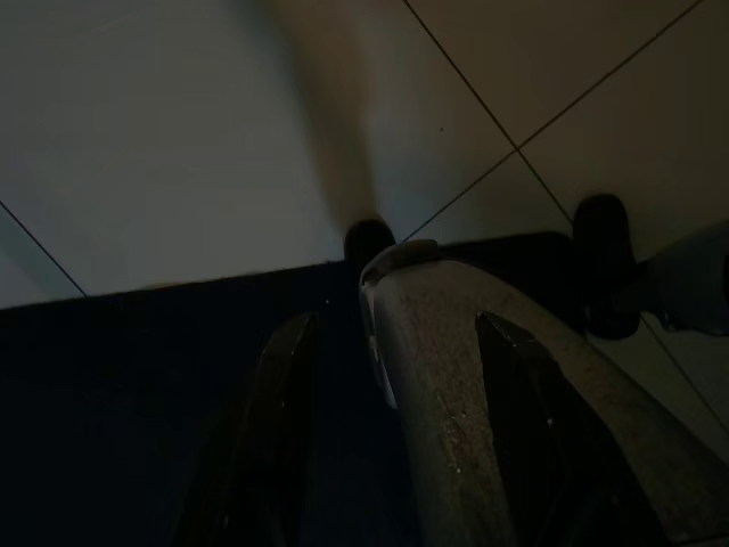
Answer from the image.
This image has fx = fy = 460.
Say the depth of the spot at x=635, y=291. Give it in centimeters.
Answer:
51.2
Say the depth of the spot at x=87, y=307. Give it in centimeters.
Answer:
57.4
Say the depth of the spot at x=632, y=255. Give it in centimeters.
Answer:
57.5
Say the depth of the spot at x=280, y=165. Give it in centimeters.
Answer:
56.6
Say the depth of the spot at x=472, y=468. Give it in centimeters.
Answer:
10.6
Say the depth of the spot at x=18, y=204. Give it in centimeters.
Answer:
56.9
